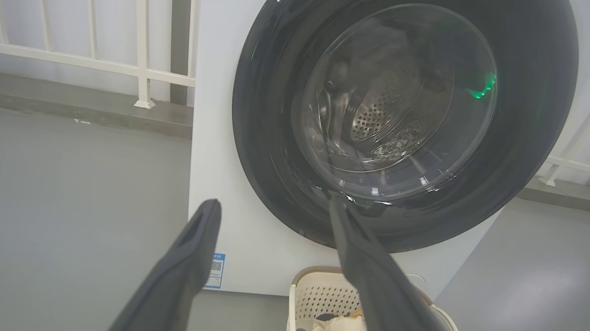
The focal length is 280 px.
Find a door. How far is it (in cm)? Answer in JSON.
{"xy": [272, 127], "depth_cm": 40.1}
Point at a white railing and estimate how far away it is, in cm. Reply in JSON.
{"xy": [91, 63], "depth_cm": 116.5}
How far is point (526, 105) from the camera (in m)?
0.390
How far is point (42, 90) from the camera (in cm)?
118.9
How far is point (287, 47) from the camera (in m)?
0.347
